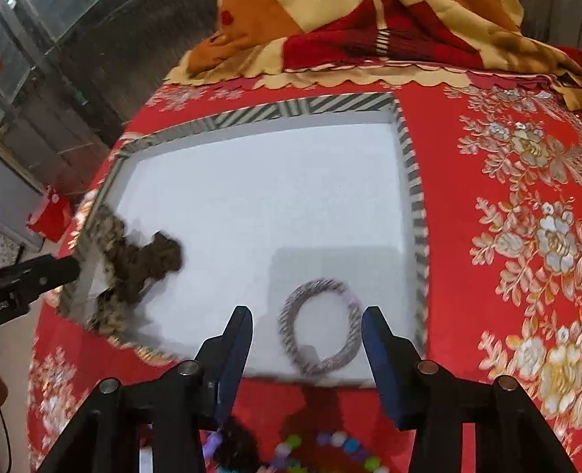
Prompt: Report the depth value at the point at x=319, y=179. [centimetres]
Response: Roughly 22.9 centimetres from the viewpoint.

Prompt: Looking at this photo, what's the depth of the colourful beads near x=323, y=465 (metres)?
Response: The depth is 0.129 metres.

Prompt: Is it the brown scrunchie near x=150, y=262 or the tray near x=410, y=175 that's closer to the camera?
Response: The tray, by the look of it.

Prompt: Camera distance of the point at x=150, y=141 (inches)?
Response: 11.8 inches or so.

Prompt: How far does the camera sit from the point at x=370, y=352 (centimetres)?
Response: Its depth is about 10.1 centimetres.

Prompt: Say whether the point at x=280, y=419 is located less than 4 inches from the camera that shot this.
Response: No

